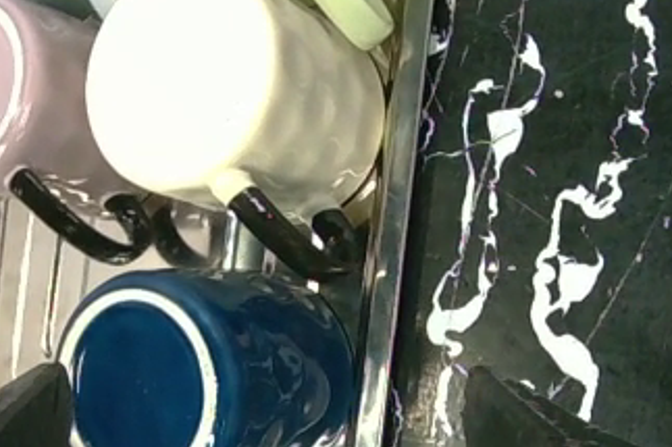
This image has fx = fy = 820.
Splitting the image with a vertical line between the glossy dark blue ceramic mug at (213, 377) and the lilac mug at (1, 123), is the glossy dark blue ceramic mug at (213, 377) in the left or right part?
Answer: right
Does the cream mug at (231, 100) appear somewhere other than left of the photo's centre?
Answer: no
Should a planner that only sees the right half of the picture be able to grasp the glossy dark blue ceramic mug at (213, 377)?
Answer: no
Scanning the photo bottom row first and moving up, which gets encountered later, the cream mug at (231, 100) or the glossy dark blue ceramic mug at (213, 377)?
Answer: the cream mug
